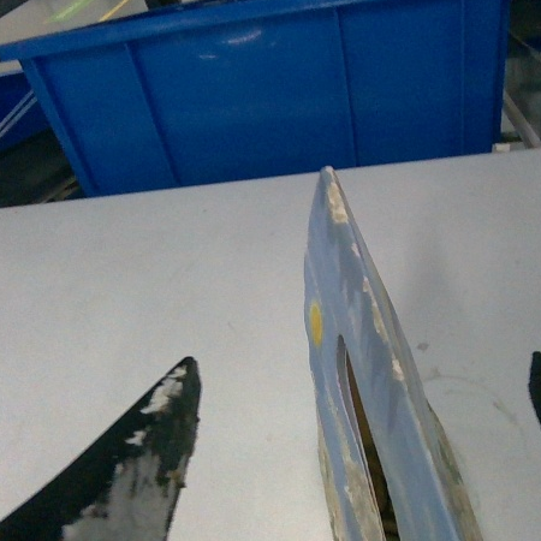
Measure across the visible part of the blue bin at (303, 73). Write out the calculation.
True span ~ 43.9 cm
Endpoints: (39, 103), (506, 50)
Span in the image = sqrt((506 - 39)**2 + (103 - 50)**2) = 470 px
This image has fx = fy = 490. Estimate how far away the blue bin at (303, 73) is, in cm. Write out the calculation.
Distance from the camera = focal length * true span / span in the image = 490 * 43.9 / 470 = 45.8 cm
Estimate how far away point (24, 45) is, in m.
0.438
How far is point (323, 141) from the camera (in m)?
0.457
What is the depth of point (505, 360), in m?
0.251
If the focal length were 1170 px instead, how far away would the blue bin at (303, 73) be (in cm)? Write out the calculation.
Distance from the camera = focal length * true span / span in the image = 1170 * 43.9 / 470 = 109.3 cm
